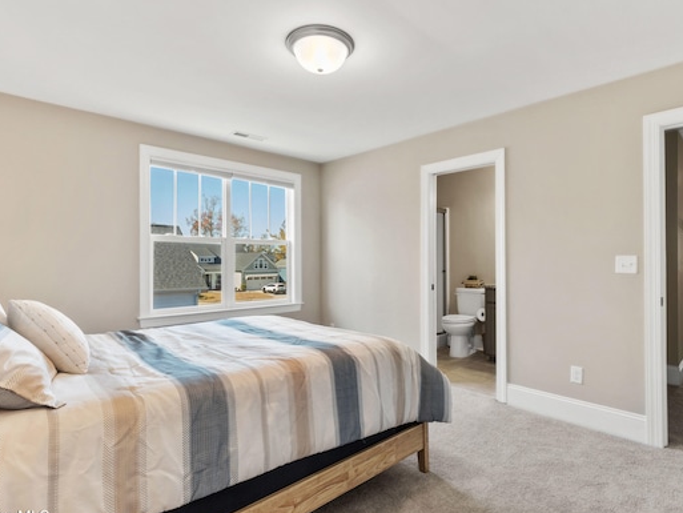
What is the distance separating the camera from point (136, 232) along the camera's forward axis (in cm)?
357

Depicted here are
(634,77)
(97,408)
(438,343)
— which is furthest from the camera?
(438,343)

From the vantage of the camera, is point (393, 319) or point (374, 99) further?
point (393, 319)

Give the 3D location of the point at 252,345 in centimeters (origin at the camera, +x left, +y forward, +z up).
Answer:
(49, 214, -49)

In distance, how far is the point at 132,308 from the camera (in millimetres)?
3539

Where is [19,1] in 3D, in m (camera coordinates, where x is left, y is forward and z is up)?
(1.56, 1.94, 1.23)

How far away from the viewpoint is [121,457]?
1.28m

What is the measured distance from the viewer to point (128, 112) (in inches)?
132

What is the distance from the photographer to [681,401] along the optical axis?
3164mm

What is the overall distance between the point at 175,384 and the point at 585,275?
281 cm

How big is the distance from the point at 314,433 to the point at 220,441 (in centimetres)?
43

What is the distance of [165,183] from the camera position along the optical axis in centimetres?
386

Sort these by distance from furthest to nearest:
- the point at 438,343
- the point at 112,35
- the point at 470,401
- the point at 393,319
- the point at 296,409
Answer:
the point at 438,343 → the point at 393,319 → the point at 470,401 → the point at 112,35 → the point at 296,409

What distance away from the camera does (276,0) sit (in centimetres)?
190

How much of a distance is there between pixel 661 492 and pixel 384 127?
10.7ft

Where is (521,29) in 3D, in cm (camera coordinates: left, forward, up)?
(-99, 211, 125)

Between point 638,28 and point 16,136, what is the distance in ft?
13.8

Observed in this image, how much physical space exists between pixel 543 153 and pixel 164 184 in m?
3.44

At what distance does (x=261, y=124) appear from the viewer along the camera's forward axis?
3.60m

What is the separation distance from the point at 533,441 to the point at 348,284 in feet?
8.53

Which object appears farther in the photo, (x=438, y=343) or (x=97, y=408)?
(x=438, y=343)

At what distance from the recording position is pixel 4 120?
298 cm

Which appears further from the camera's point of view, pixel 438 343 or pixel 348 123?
pixel 438 343
